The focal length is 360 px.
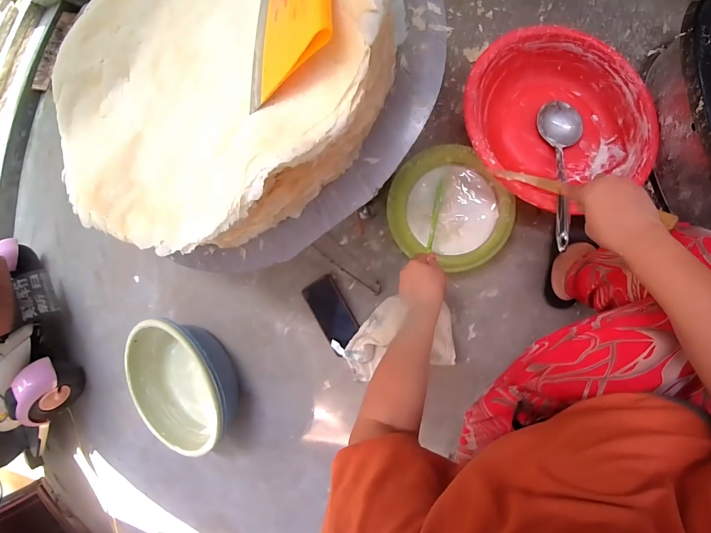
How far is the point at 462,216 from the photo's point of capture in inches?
25.55

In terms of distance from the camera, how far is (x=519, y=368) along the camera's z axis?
0.405 metres

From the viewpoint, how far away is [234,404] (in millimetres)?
855

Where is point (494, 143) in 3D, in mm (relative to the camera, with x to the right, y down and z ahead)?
(259, -238, 625)

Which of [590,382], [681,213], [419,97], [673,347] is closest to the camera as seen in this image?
[673,347]

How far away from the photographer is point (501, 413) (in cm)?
37.1

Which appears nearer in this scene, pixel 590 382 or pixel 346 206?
pixel 590 382

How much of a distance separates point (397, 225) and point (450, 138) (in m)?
0.221

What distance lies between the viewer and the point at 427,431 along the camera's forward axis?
715 mm

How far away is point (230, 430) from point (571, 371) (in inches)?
34.40

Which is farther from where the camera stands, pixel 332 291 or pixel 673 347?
pixel 332 291

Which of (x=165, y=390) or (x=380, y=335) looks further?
(x=165, y=390)

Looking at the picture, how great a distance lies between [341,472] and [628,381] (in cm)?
29.7

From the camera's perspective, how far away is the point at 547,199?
513mm

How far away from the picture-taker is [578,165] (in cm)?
59.7

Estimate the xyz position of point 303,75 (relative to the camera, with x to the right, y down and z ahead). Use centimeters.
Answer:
(-5.8, -18.0, 30.9)

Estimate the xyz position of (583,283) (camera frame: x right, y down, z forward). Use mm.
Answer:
(358, 29, 489)

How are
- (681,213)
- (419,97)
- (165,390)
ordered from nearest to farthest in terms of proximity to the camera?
1. (419,97)
2. (681,213)
3. (165,390)

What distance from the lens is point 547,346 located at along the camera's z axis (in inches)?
15.19

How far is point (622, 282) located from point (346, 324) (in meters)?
0.519

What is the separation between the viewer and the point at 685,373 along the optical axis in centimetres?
23.8

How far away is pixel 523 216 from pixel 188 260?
0.600 metres

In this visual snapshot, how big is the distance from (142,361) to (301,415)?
0.468 metres
